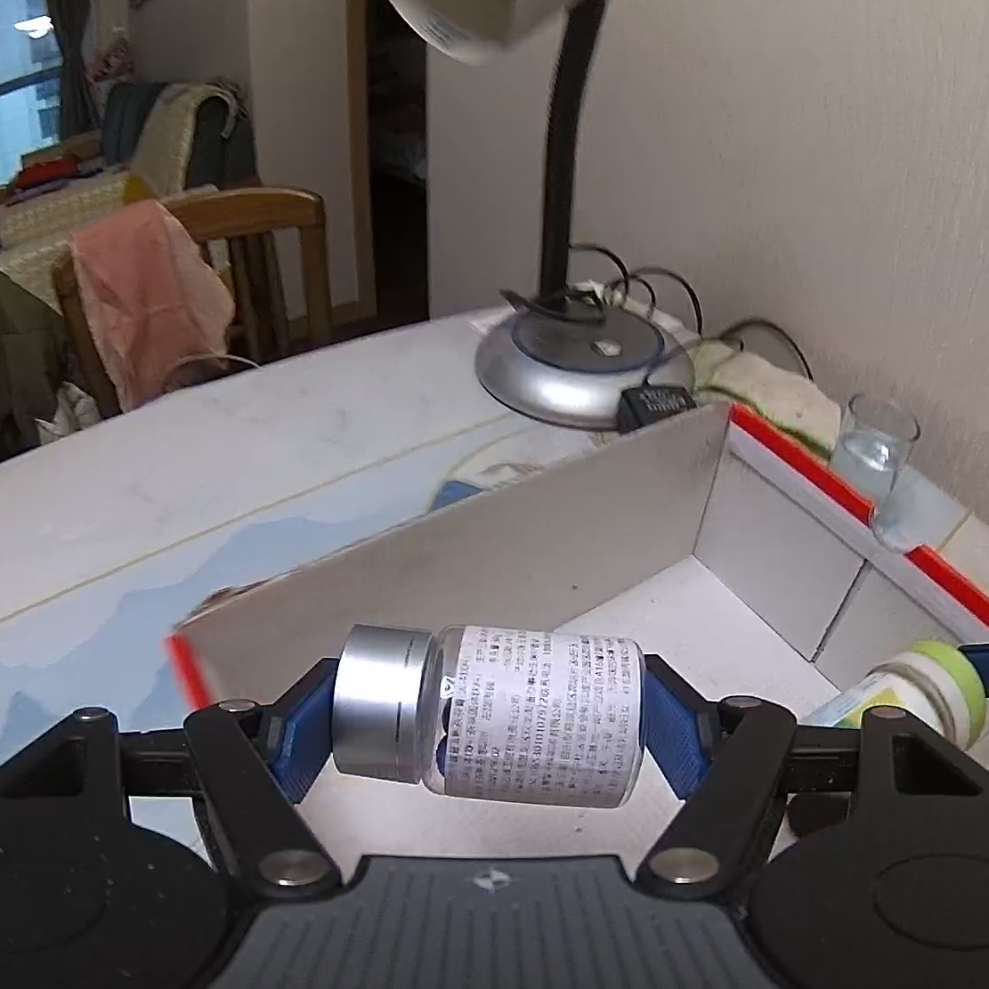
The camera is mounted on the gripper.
Tell me the distance from the viewpoint to the silver cap seen at <385, 667>.
129 mm
In the real world, how wide is the silver cap seen at <385, 667>?
20 mm
